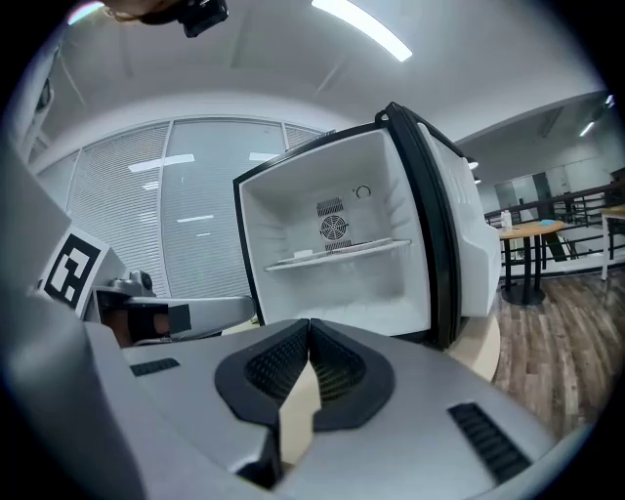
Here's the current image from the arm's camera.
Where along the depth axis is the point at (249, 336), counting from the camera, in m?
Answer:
Roughly 0.072 meters.
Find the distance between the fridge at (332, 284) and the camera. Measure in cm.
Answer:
Estimated at 50.2 centimeters.
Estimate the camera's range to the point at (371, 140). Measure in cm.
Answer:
Looks like 26.4 centimeters.
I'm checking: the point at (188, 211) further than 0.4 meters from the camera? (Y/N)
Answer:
Y.
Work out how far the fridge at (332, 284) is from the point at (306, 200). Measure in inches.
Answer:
Estimated: 12.3 inches.
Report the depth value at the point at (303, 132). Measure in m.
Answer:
Roughly 1.459 meters.
